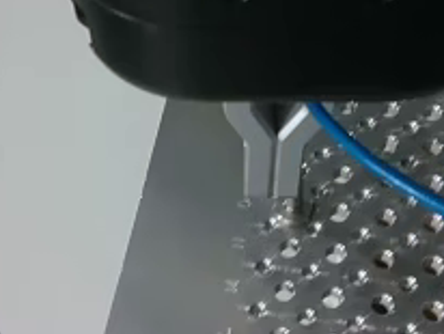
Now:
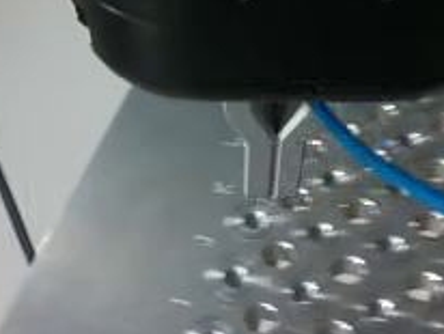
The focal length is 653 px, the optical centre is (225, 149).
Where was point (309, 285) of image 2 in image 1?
out of view
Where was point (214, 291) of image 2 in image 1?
out of view
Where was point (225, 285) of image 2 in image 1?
out of view
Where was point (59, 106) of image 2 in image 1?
[57, 299]
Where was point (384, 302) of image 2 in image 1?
out of view
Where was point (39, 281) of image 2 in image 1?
out of view
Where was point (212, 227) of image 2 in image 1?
out of view
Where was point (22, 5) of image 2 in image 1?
out of view
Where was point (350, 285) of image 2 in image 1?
out of view
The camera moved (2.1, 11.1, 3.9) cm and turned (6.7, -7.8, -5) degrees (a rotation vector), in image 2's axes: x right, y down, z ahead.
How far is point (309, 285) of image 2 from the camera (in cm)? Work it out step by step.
Same point in image 1: out of view, so can't triangulate
Estimated depth: about 18.2 cm
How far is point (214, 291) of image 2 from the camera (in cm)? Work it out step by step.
Same point in image 1: out of view, so can't triangulate
Estimated depth: about 18.5 cm
